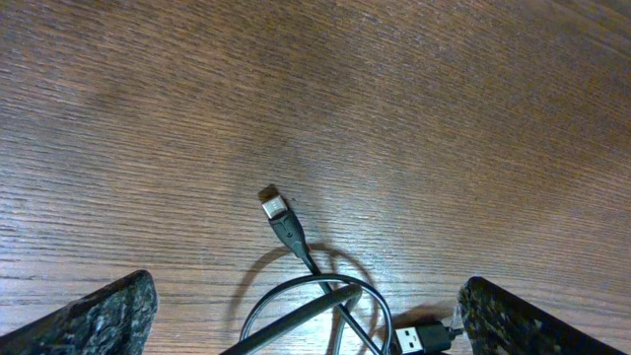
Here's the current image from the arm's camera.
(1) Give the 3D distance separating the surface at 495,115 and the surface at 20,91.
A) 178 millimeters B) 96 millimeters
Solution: A
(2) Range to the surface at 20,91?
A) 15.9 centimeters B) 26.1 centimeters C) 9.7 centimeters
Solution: C
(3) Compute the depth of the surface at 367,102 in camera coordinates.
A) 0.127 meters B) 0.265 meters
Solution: A
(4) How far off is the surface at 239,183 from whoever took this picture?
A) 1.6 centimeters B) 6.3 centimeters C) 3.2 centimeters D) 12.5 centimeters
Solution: D
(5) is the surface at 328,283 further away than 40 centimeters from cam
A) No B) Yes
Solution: A
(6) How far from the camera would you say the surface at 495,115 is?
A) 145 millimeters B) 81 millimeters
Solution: A
